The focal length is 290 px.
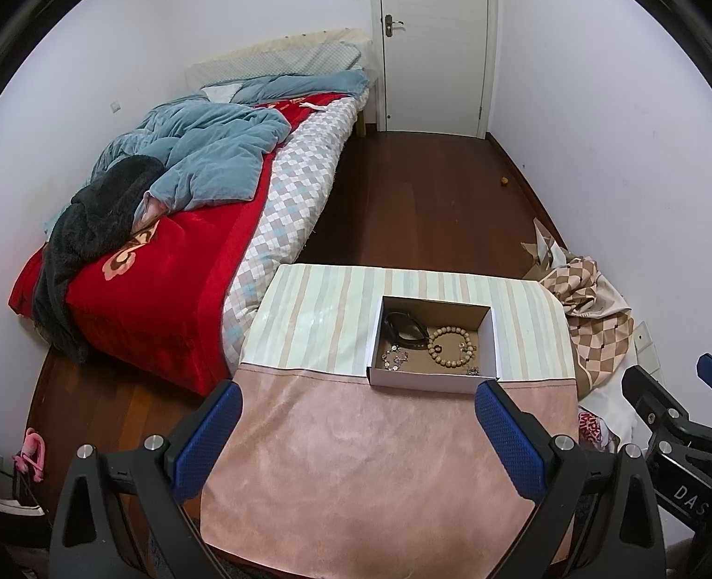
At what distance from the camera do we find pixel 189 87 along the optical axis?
5.443 ft

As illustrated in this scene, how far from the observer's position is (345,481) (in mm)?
320

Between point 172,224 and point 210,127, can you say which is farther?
point 210,127

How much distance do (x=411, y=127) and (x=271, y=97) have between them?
116.8 cm

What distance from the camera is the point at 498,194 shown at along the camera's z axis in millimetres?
1480

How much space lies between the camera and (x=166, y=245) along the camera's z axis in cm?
56.5

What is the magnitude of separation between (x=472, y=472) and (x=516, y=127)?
1977 mm

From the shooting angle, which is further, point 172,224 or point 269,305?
point 172,224

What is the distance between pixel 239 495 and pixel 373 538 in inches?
7.67

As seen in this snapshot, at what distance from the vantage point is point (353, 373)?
423 mm

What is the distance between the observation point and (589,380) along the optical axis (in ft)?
1.867

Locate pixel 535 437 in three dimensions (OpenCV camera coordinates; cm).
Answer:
(5.7, 4.6, 6.7)

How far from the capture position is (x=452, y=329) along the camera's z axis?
17.75 inches

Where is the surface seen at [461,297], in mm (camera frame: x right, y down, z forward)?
(193, 14, 497)

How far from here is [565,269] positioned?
0.734 meters

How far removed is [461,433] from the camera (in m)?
0.350

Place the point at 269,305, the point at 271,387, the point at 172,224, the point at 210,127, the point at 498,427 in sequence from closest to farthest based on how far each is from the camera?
the point at 498,427 → the point at 271,387 → the point at 269,305 → the point at 172,224 → the point at 210,127

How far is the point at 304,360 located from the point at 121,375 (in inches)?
41.21

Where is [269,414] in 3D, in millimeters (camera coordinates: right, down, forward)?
(-131, 185, 384)

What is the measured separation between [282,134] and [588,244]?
127.6 cm

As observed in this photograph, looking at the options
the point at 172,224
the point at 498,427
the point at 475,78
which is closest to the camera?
the point at 498,427

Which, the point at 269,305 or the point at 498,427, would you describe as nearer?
the point at 498,427

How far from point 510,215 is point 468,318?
1224mm
